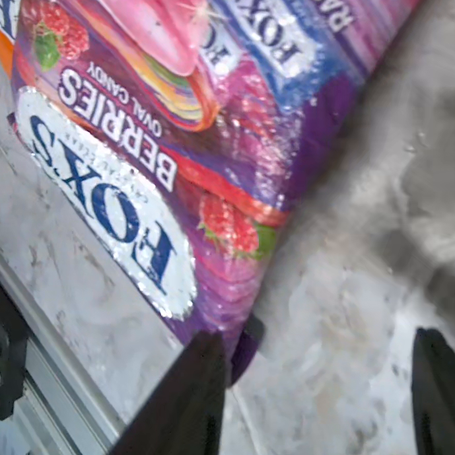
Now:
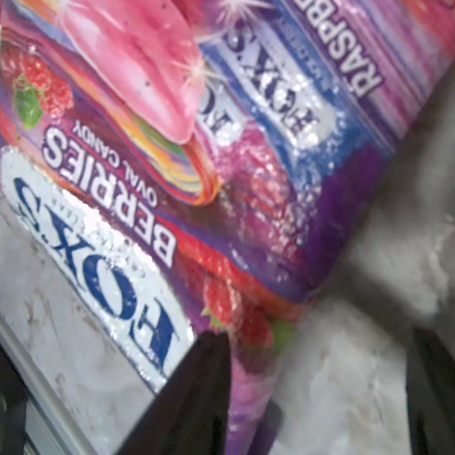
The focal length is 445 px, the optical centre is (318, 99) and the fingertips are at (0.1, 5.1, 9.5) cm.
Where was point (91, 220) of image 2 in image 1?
[101, 151]
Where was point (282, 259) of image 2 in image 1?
[268, 172]
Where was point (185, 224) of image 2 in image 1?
[186, 150]
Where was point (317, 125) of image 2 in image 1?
[300, 56]
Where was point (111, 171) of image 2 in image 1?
[120, 107]
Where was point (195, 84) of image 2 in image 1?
[199, 23]
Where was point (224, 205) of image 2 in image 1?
[221, 128]
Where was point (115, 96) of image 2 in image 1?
[128, 37]
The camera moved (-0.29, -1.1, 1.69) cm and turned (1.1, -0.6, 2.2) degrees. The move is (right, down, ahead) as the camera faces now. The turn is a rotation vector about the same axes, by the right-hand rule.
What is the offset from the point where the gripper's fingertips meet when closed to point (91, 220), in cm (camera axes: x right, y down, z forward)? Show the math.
Match in image 1: (101, 151)
Lens distortion: small
With the camera's turn undone = (101, 151) rotated by (-1.1, 0.6, -2.2) degrees = (108, 168)
Disparity in y = 168 - 220 = -52 px
Pixels from centre = 168 - 99 = 69 px
Depth = (focal length × move down - pixels from centre × move ahead) / disparity = (445 × (-1.1) - 69 × 1.69) / (-52) = (-489.5 - 116.61) / (-52) = -606.11 / (-52) = 11.7 cm
Right of the camera ≈ -6.0 cm
Down from the camera ≈ 3.0 cm
Offset = (right, down, depth) - fingertips = (-6.0, 3.0, 11.7) - (0.1, 5.1, 9.5) = (-6.1, -2.1, 2.2) cm
Would closing now pinch that exact spot? no
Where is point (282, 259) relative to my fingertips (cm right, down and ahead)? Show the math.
Match in image 1: (268, 172)
Lens distortion: small
With the camera's turn undone = (268, 172) rotated by (-1.1, 0.6, -2.2) degrees = (276, 182)
Disparity in y = 182 - 259 = -77 px
Pixels from centre = 182 - 99 = 83 px
Depth = (focal length × move down - pixels from centre × move ahead) / disparity = (445 × (-1.1) - 83 × 1.69) / (-77) = (-489.5 - 140.27) / (-77) = -629.77 / (-77) = 8.2 cm
Right of the camera ≈ -0.7 cm
Down from the camera ≈ 2.7 cm
Offset = (right, down, depth) - fingertips = (-0.7, 2.7, 8.2) - (0.1, 5.1, 9.5) = (-0.8, -2.4, -1.3) cm
Would closing now pinch that exact spot? no
